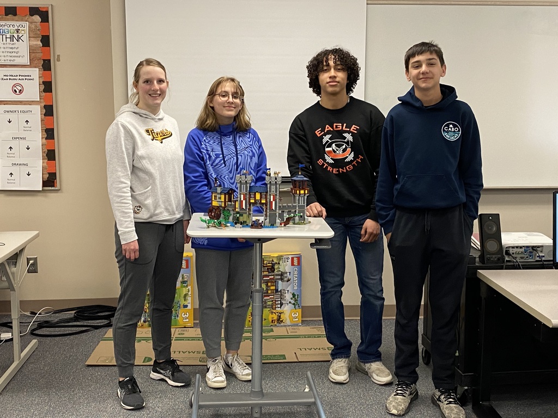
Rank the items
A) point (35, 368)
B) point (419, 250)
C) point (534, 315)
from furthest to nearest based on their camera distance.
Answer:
1. point (35, 368)
2. point (419, 250)
3. point (534, 315)

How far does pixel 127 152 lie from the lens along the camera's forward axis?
2.18m

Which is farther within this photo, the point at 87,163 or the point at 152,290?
the point at 87,163

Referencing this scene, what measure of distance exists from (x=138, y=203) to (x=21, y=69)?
1914 mm

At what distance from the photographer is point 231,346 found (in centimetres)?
266

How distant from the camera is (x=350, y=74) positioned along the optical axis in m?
2.57

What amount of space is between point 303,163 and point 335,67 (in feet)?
1.57

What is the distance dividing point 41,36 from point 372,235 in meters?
2.59

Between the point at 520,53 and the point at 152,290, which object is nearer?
the point at 152,290

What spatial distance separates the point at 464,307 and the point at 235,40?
214 cm

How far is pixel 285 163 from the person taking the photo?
3500 mm

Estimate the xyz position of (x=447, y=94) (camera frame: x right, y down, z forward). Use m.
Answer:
(0.71, -0.48, 2.21)

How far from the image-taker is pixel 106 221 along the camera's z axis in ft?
12.2

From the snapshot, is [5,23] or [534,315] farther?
[5,23]

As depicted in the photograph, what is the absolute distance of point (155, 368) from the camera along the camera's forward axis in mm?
2619

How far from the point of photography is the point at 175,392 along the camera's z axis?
2.49 meters

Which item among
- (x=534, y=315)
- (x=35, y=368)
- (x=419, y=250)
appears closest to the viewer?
(x=534, y=315)

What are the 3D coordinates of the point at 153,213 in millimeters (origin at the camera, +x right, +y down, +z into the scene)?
(-543, 18, 2264)

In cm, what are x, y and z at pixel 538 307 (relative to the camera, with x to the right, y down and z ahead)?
(89, 34, 179)

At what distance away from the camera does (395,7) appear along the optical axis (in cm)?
344

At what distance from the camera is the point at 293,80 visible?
3.44 m

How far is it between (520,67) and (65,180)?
321cm

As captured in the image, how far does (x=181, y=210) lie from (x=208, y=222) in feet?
1.42
